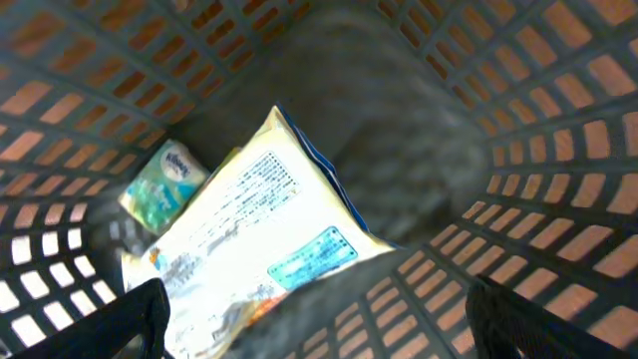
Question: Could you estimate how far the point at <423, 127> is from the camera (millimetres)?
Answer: 300

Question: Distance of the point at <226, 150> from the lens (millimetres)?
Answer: 313

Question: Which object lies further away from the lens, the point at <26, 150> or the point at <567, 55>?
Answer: point at <26, 150>

